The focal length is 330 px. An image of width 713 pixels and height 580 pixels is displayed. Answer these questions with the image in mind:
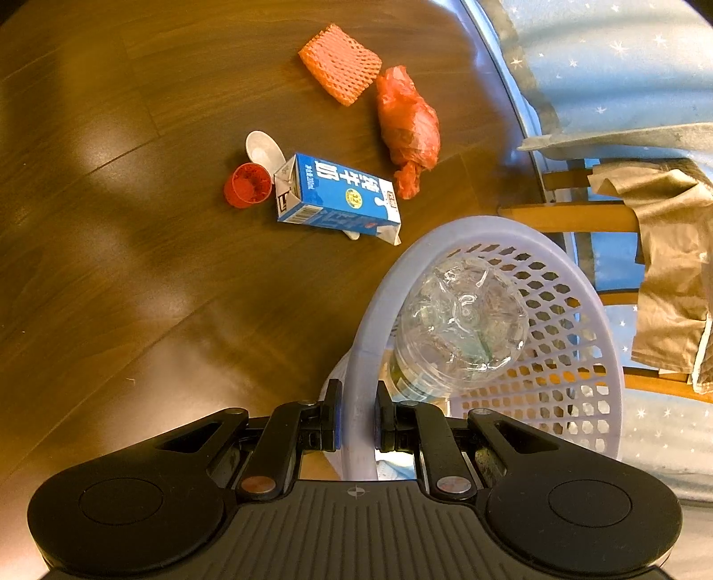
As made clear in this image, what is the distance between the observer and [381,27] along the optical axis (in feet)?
1.16

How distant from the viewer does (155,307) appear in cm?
21.9

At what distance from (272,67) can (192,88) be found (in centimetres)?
9.0

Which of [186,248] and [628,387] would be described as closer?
[186,248]

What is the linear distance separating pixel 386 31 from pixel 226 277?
0.42 metres

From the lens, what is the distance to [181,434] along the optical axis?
6.9cm

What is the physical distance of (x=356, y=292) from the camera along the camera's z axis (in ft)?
1.12

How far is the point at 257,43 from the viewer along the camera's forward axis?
24.6 centimetres

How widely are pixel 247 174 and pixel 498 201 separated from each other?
1.570ft

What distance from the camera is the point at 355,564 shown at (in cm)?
3.8

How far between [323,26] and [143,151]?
10.59 inches

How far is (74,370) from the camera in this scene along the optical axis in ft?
0.58

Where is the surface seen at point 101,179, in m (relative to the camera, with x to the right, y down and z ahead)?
(-0.189, -0.099, 0.181)

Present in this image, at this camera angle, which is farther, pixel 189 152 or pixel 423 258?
pixel 189 152

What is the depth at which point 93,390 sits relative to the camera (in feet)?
0.61

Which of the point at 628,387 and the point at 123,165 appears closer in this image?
the point at 123,165

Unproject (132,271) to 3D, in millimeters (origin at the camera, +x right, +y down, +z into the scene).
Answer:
(-164, -29, 206)

